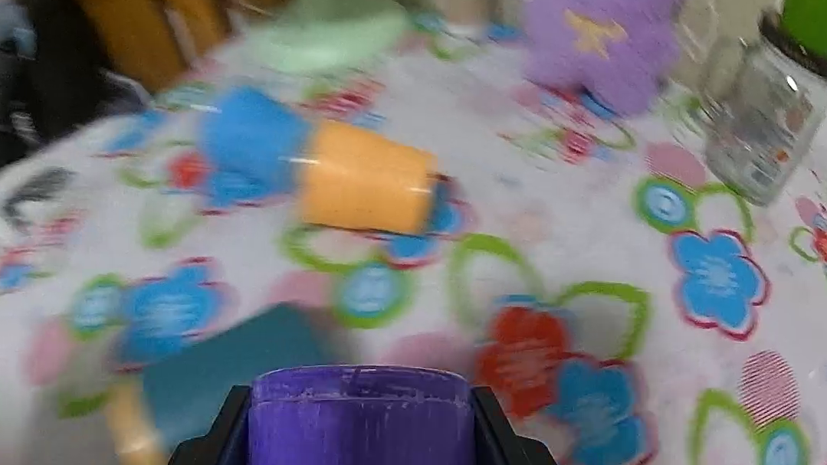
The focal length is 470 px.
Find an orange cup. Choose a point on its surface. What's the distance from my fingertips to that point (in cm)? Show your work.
Where the fingertips would meet: at (364, 408), depth: about 12.9 cm
Orange cup: at (362, 181), depth: about 26.2 cm
Ahead = object depth - fingertip depth = 26.2 - 12.9 = 13.3 cm
Right of the fingertips: about 0.0 cm
Down from the fingertips: about -9.1 cm
Total distance = sqrt(ahead^2 + right^2 + down^2) = sqrt(13.3^2 + 0.0^2 + (-9.1)^2) = 16.1 cm
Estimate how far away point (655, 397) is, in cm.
21.9
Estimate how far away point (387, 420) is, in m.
0.085
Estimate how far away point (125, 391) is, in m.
0.207
